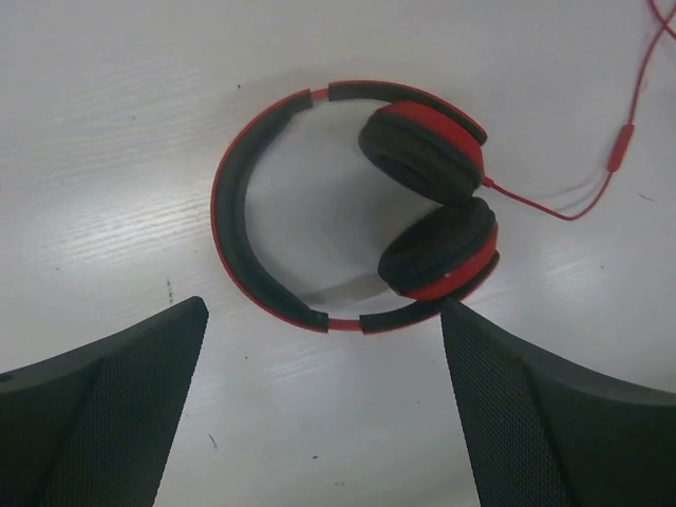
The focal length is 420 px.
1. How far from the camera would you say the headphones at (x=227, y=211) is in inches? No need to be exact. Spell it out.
Eleven inches
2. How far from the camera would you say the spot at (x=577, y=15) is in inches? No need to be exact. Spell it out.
Thirteen inches
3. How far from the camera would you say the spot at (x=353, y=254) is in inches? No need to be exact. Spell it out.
Thirteen inches
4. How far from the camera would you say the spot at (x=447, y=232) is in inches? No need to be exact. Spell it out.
Ten inches
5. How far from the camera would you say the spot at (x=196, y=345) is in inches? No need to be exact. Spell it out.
Five inches
